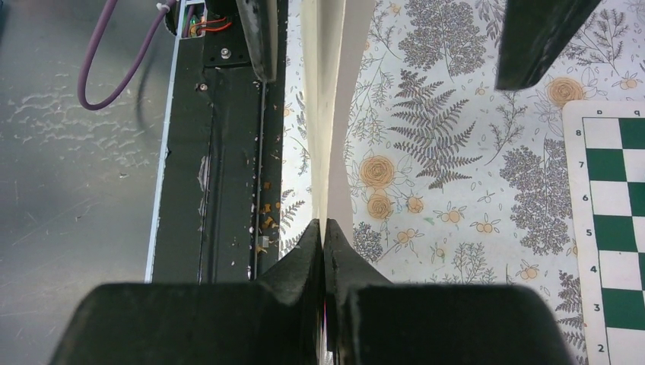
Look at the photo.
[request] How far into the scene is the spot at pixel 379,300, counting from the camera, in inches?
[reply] That's 1.3 in.
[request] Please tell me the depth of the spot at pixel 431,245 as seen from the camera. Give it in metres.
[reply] About 0.357 m.
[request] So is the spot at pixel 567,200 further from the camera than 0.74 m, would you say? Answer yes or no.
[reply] no
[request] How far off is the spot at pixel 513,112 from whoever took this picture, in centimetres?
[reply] Somewhere near 38.0 cm.
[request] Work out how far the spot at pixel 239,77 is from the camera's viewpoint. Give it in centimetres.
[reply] About 43.6 cm.
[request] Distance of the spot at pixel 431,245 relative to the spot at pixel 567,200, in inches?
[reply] Roughly 6.0 in.
